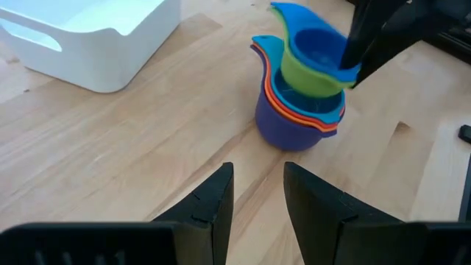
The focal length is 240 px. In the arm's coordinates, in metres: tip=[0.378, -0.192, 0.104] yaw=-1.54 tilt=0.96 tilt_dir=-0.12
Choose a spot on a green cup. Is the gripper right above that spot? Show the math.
Green cup: pixel (309, 79)
Spot straight below the gripper: (222, 230)
Error right in the picture ≈ 0.053 m
Error up in the picture ≈ 0.097 m
Picture right, in the arm's axes = (cos(yaw), sin(yaw)) = (cos(-1.54), sin(-1.54)) = (0.031, -1.000)
Picture up, in the arm's axes = (-sin(yaw), cos(yaw)) = (1.000, 0.031)
Move = error right * picture right + error up * picture up = 0.053 * (0.031, -1.000) + 0.097 * (1.000, 0.031) = (0.099, -0.050) m
Goal = tip + move = (0.378, -0.192) + (0.099, -0.050) = (0.477, -0.242) m
Length of the move = sqrt(0.099^2 + (-0.050)^2) = 0.111 m
Lined up (within 0.02 m)? 0.111 >= 0.02, so no
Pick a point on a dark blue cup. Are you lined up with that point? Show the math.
Dark blue cup: pixel (290, 126)
Spot straight below the gripper: (222, 230)
Error right in the picture ≈ 0.052 m
Error up in the picture ≈ 0.080 m
Picture right, in the arm's axes = (cos(yaw), sin(yaw)) = (cos(-1.54), sin(-1.54)) = (0.031, -1.000)
Picture up, in the arm's axes = (-sin(yaw), cos(yaw)) = (1.000, 0.031)
Move = error right * picture right + error up * picture up = 0.052 * (0.031, -1.000) + 0.080 * (1.000, 0.031) = (0.082, -0.050) m
Goal = tip + move = (0.378, -0.192) + (0.082, -0.050) = (0.460, -0.242) m
Length of the move = sqrt(0.082^2 + (-0.050)^2) = 0.096 m
Lined up (within 0.02 m)? 0.096 >= 0.02, so no
